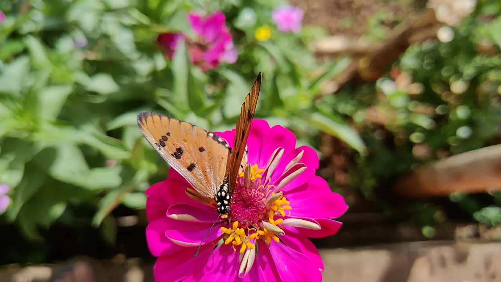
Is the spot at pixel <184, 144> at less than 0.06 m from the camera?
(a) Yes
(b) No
b
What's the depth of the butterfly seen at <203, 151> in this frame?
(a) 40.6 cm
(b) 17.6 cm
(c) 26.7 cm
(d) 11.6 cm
d
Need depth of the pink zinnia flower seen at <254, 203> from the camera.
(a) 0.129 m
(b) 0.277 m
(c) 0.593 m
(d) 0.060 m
a
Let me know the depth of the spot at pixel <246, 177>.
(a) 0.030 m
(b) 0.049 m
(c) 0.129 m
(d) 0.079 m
c
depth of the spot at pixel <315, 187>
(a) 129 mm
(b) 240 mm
a
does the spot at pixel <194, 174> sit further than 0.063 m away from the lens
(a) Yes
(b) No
a
